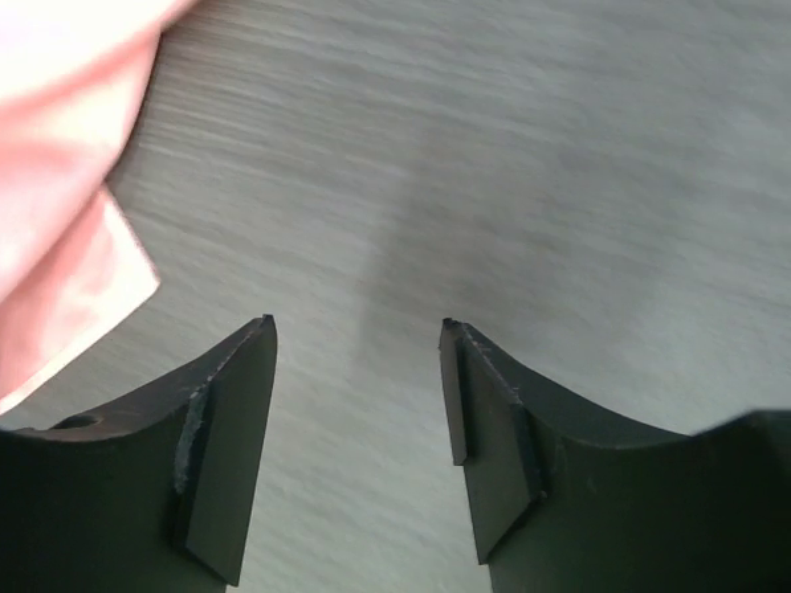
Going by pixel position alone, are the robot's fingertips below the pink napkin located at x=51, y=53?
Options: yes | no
yes
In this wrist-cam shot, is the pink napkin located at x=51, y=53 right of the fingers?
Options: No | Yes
No
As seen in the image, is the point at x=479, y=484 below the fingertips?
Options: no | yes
yes
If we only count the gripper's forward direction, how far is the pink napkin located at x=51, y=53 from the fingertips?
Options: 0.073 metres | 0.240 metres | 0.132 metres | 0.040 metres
0.132 metres
